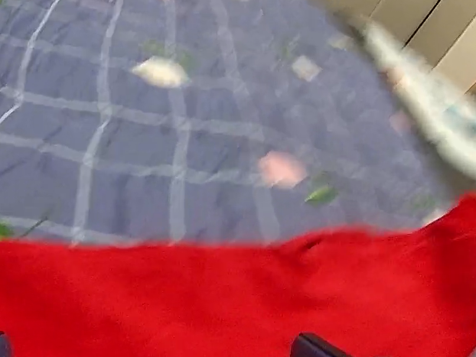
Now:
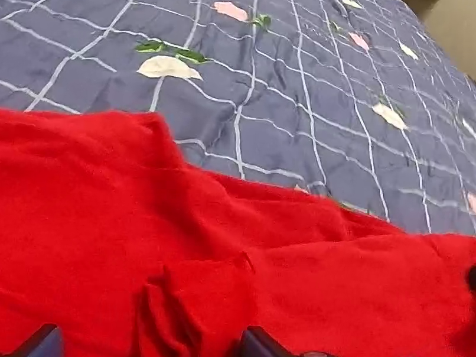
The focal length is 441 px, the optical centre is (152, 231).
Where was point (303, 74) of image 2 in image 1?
[31, 47]
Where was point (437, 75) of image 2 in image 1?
[273, 12]
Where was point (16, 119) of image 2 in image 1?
out of view
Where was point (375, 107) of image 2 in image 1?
[137, 67]
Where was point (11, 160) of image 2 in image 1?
out of view
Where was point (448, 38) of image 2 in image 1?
out of view
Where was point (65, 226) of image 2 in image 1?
out of view
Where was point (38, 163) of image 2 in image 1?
out of view
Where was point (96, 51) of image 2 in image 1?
out of view
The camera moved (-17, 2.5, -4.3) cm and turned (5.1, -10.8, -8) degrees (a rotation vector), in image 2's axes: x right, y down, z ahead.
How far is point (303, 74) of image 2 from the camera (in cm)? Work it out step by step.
Same point in image 1: (31, 47)
Lens distortion: too large to triangulate
Depth by eye ~ 41.2 cm
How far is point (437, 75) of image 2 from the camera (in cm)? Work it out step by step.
Same point in image 1: (273, 12)
Lens distortion: too large to triangulate
Depth by eye ~ 67.4 cm
